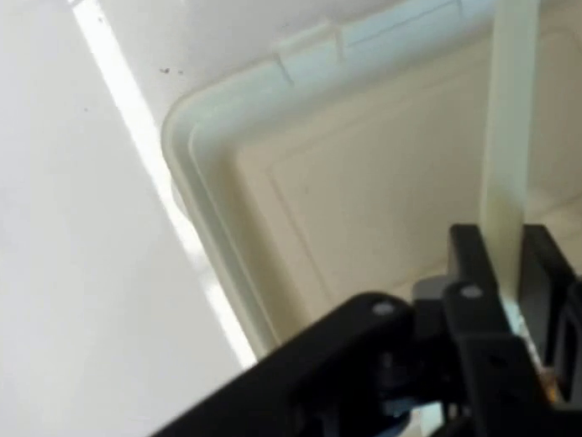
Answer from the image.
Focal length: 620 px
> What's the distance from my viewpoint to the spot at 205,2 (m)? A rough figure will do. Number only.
0.29
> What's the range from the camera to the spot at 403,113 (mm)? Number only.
285
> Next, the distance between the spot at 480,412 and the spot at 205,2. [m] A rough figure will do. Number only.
0.25
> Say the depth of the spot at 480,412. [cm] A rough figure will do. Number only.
8
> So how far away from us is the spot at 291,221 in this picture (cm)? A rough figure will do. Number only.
28
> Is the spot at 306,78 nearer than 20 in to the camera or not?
yes
